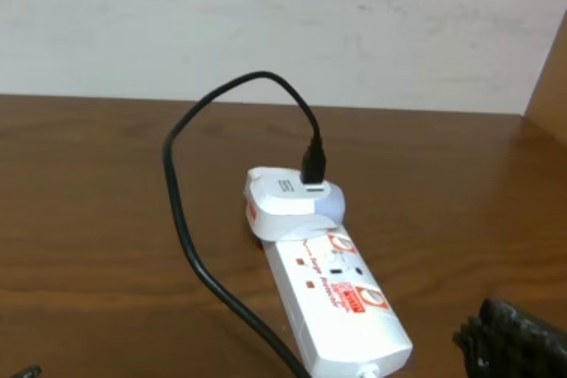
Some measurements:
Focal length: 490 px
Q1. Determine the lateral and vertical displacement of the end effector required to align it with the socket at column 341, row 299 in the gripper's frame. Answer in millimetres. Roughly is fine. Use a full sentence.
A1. To center the socket at column 341, row 299 on the tool axis, the gripper moves 79 mm right and 130 mm down.

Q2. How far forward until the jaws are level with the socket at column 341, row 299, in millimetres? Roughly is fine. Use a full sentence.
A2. Measured along the approach axis, the fingertips are short of the socket at column 341, row 299 by 177 mm.

